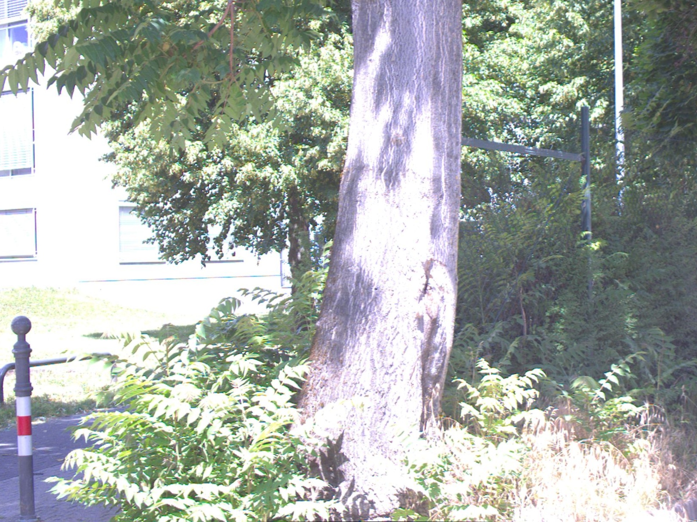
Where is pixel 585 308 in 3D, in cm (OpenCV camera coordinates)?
(139, 28, 873)

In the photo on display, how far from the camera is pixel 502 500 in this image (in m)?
6.02

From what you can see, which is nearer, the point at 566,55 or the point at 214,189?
the point at 566,55

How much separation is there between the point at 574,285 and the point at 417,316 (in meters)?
2.98

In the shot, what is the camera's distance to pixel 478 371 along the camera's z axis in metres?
7.44

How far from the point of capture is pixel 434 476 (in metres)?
5.90

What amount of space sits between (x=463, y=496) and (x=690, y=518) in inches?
64.1

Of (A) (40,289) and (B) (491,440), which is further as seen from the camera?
(A) (40,289)

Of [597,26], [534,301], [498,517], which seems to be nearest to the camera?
[498,517]

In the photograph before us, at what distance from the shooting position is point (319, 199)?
72.7ft

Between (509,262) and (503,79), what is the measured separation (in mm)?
17415

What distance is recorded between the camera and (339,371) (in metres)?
6.09

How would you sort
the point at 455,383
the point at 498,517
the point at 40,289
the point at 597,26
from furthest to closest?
the point at 40,289, the point at 597,26, the point at 455,383, the point at 498,517

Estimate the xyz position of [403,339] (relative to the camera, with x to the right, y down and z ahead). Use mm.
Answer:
(220, 313, 5999)

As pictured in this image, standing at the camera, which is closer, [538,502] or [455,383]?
[538,502]

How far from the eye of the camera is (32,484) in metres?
9.00

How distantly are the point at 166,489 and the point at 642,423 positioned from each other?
117 inches

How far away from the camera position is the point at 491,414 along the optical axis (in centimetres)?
611

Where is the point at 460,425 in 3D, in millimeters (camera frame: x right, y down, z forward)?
(538, 787, 7161)

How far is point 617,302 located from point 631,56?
9526mm

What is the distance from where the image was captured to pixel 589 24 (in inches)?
803

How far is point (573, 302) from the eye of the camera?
8748 mm

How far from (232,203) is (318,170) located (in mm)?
1683
